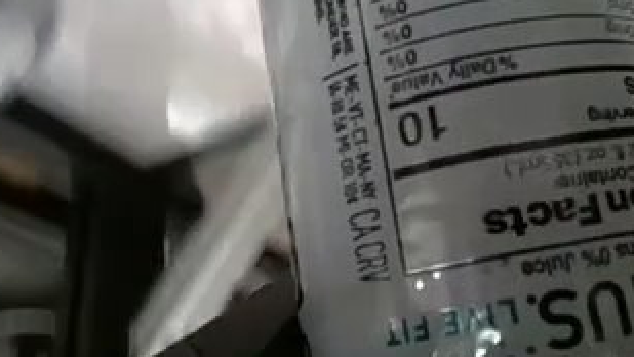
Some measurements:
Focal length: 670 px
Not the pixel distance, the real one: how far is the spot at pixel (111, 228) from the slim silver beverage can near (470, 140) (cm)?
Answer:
roughly 28.4cm
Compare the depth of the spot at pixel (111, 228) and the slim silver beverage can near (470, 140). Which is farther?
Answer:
the spot at pixel (111, 228)
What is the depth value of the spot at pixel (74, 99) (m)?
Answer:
roughly 0.283m
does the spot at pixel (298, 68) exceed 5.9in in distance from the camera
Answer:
no
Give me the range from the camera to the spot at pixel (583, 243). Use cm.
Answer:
roughly 6.5cm
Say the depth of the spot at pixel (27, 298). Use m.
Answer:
roughly 0.337m
